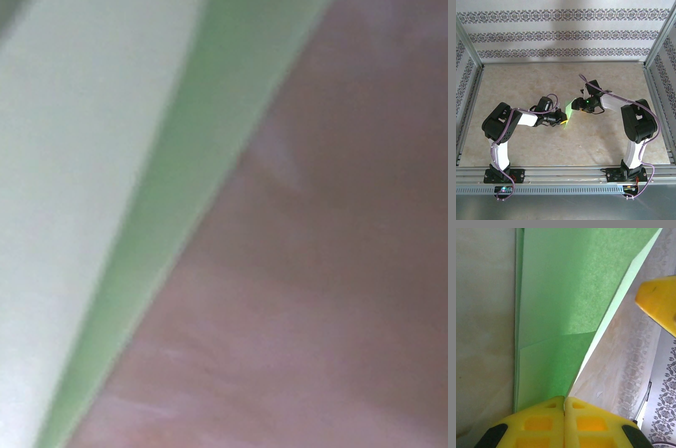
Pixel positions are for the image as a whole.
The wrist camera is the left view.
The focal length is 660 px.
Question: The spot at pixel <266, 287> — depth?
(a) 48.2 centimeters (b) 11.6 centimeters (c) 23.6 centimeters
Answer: b

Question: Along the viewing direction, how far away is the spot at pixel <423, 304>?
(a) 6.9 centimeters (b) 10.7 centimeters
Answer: b

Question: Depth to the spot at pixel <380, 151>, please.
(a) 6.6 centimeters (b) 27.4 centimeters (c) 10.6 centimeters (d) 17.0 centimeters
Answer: c

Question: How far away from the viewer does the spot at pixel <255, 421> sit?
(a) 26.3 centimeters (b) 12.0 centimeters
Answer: b

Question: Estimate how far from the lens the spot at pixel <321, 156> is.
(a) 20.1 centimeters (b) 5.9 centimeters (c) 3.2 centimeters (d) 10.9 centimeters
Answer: d

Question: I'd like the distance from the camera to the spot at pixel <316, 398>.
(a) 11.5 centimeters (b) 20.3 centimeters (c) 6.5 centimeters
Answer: a

